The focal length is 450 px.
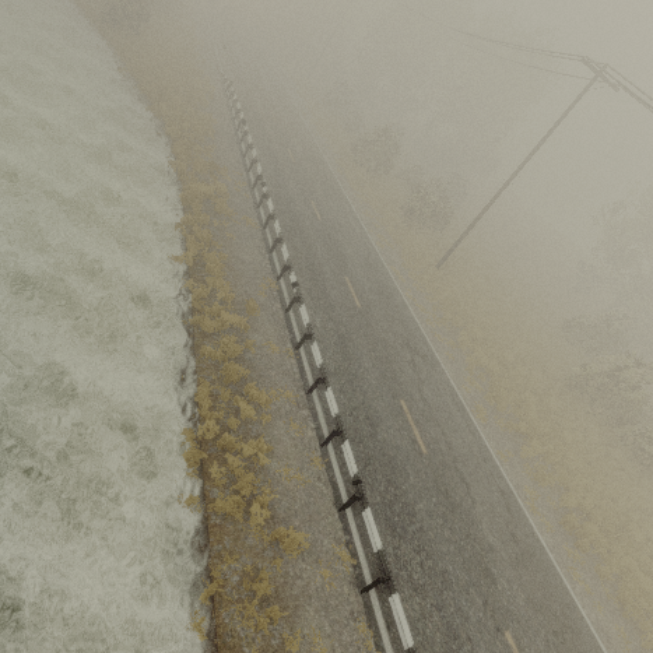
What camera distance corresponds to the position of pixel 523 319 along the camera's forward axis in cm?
2983

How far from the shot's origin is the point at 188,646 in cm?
799

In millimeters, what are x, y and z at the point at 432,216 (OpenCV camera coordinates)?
(7354, -7639, 32778)

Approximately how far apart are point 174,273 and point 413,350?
10.3 metres

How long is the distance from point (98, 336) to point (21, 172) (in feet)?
28.9

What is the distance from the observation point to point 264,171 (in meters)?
26.6

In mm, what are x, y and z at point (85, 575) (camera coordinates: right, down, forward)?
(-4727, 4899, 8136)

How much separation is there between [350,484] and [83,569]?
6.80 metres

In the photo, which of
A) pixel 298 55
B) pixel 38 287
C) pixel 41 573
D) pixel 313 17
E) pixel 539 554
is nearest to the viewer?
pixel 41 573

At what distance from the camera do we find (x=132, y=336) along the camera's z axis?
43.4ft

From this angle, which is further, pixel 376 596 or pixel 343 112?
pixel 343 112

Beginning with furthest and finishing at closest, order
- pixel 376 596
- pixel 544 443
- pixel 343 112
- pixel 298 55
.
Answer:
pixel 298 55 > pixel 343 112 > pixel 544 443 > pixel 376 596

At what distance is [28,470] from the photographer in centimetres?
899

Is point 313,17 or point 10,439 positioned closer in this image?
point 10,439

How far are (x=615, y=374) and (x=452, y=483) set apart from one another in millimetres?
13869

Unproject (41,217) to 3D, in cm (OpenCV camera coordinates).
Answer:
(-1002, -380, 1526)

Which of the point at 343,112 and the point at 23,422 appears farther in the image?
the point at 343,112
